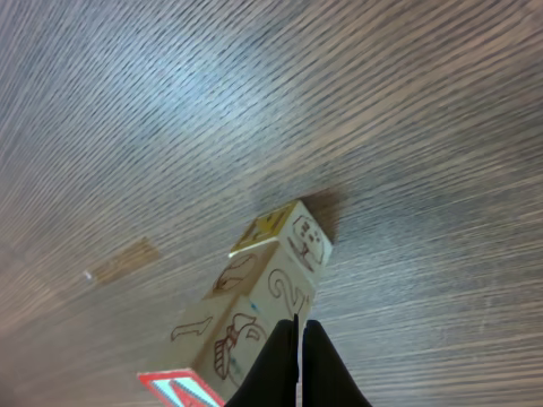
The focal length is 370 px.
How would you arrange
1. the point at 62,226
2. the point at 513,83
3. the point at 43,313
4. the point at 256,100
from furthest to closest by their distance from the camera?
the point at 43,313 → the point at 62,226 → the point at 256,100 → the point at 513,83

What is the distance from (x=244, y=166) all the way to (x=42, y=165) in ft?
0.464

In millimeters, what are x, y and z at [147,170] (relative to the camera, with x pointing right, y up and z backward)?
(-65, 18, -200)

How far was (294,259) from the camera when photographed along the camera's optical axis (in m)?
0.149

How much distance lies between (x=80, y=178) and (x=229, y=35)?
0.450 feet

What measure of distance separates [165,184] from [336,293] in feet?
0.354

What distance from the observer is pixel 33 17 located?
176 millimetres

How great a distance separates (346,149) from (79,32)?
13.0 centimetres

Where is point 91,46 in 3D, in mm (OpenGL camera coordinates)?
(-81, 71, -172)

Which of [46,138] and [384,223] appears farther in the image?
[46,138]

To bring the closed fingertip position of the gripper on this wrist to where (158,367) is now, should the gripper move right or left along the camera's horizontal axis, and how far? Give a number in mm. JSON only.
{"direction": "left", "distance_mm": 41}

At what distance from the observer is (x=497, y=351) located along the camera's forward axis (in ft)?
0.565

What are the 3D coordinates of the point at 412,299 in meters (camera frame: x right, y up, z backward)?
(0.069, -0.047, -0.175)

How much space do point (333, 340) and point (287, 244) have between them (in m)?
0.098

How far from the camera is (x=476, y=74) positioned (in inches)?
4.52

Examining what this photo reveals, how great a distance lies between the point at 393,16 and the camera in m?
0.116

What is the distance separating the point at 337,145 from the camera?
14.8 centimetres

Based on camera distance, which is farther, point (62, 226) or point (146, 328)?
point (146, 328)

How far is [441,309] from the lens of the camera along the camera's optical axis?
172mm

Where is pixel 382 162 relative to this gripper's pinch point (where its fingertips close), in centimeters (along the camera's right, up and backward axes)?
(3.8, 5.1, -5.0)

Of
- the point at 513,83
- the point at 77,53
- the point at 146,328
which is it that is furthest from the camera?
the point at 146,328

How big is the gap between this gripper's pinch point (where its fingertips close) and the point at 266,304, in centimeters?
3.5

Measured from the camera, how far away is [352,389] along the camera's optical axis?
6.0 centimetres

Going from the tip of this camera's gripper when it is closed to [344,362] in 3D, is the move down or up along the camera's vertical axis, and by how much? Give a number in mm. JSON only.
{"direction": "down", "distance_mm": 64}

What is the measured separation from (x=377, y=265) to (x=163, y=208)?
12.1 centimetres

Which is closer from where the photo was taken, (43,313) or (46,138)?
(46,138)

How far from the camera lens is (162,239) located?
227mm
